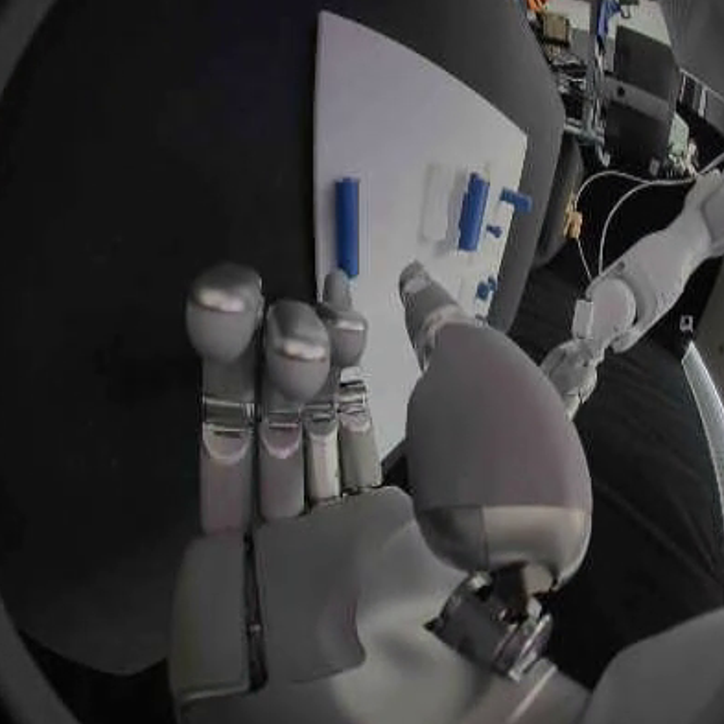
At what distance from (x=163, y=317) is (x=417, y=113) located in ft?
0.671

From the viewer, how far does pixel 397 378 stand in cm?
29.0

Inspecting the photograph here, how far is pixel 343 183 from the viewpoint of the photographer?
5.27 inches

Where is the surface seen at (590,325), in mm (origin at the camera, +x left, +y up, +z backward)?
(-353, 42, -280)

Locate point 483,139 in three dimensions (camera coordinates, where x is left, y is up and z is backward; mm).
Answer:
(-133, 200, -211)

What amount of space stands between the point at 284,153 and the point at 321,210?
0.121 feet

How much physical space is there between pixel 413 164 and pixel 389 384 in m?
0.186

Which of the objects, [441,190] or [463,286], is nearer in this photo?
[441,190]

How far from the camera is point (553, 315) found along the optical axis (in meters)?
1.529

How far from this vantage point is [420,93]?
14.1 cm

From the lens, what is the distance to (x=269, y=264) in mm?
141

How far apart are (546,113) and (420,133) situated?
1.417 ft

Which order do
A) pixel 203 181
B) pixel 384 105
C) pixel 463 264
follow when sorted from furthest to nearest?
1. pixel 463 264
2. pixel 384 105
3. pixel 203 181

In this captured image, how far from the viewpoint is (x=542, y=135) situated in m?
0.330

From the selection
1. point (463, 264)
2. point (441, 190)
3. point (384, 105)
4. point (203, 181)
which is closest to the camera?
point (203, 181)

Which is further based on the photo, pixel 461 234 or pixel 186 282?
pixel 461 234

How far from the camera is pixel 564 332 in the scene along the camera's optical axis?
54.84 inches

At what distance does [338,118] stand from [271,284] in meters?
0.092

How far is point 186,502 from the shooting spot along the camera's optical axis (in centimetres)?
16.4

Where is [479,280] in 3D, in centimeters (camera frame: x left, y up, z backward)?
(-18.2, 10.0, -34.7)

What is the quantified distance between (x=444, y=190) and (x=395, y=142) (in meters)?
0.080

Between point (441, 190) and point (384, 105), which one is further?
point (441, 190)

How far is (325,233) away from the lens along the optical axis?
0.495ft
